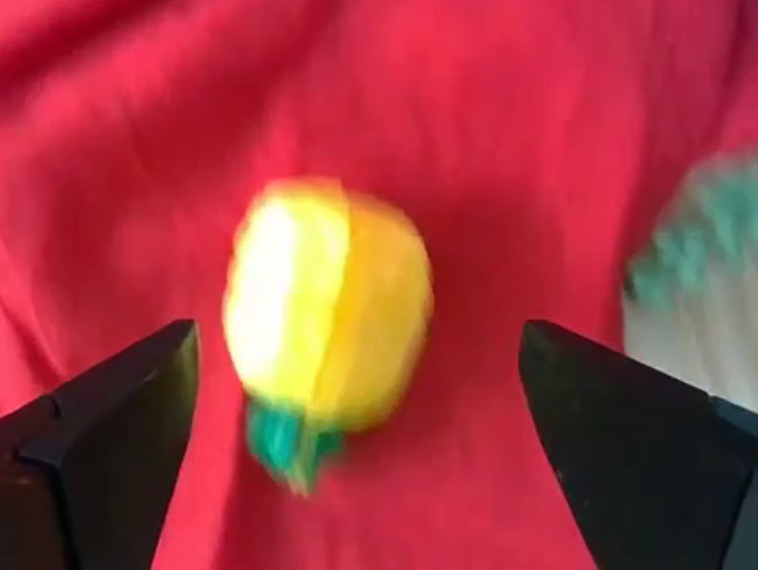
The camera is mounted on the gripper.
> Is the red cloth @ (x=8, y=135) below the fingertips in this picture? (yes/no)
no
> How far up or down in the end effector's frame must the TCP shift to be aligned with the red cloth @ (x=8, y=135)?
up: 3.1 centimetres
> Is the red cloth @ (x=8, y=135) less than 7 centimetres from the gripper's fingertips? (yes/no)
no
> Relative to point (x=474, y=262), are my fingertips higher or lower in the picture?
lower
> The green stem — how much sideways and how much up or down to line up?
left: 1.9 centimetres, down: 4.0 centimetres
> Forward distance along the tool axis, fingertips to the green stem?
roughly 2.6 centimetres
